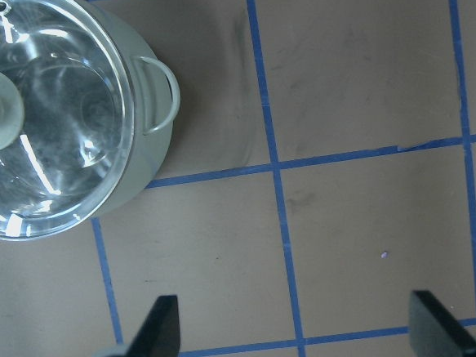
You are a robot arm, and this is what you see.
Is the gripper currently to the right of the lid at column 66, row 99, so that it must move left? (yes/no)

Yes.

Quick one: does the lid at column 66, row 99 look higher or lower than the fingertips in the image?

Higher.

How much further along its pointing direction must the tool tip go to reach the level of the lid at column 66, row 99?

Approx. 11.3 in.

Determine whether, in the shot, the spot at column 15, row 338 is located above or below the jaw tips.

Below.

